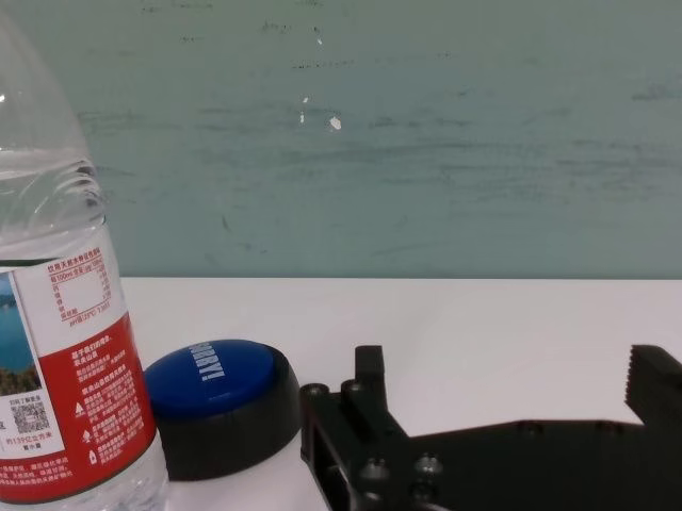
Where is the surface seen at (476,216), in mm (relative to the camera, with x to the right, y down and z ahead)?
(94, -35, 478)

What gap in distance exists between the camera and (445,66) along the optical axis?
447mm

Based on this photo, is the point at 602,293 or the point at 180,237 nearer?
the point at 602,293

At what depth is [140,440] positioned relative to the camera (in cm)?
24.4

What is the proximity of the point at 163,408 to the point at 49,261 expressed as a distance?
0.10 metres

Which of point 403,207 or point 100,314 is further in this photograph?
point 403,207

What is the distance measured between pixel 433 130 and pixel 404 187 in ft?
0.16

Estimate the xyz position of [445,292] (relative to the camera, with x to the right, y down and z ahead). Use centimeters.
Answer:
(7.0, 2.1, 47.3)

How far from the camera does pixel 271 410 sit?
0.30 m

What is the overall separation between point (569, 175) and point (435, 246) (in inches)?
4.29

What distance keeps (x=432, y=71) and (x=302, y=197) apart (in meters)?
0.14

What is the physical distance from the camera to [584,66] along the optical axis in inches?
16.68

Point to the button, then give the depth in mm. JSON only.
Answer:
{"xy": [217, 394], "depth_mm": 287}

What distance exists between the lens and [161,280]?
56.0 cm

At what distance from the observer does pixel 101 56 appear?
1.686ft

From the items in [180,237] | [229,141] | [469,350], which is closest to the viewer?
[469,350]

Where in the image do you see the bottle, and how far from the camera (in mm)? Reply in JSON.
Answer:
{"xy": [64, 351], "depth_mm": 215}

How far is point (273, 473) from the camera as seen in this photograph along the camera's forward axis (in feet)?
0.95

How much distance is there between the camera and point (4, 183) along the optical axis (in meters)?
0.20
